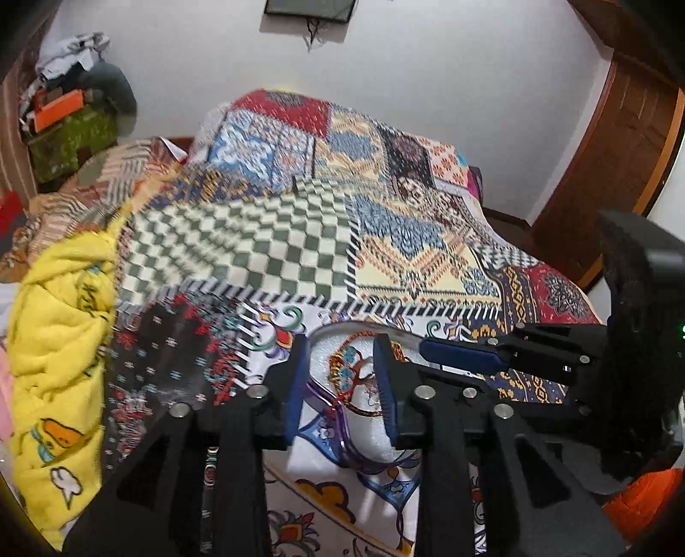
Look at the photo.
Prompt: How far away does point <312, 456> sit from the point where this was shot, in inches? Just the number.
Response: 5.2

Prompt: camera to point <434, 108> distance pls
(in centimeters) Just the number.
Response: 119.1

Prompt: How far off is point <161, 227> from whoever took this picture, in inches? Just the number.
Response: 9.2

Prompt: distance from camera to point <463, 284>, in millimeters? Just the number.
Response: 254

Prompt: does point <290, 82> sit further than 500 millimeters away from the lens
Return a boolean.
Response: True

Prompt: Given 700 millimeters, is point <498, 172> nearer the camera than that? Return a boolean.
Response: False

